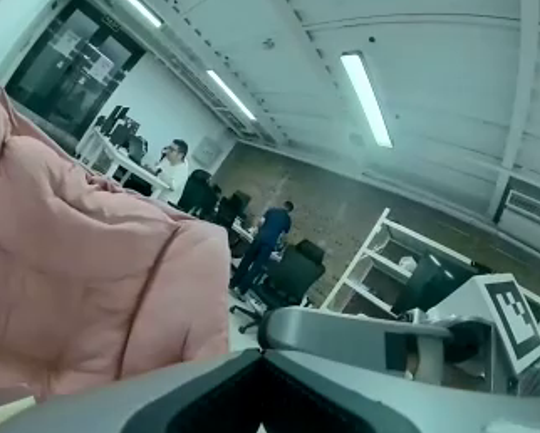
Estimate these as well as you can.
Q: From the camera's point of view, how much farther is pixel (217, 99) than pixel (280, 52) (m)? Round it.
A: 2.0 m.
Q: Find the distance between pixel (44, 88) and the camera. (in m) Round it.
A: 3.4 m.
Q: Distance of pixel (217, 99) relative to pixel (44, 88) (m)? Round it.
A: 3.3 m.
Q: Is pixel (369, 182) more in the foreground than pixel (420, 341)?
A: No.
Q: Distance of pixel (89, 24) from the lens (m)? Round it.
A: 3.4 m.
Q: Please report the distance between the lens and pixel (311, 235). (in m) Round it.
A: 4.1 m.
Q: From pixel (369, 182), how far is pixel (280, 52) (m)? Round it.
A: 2.3 m.
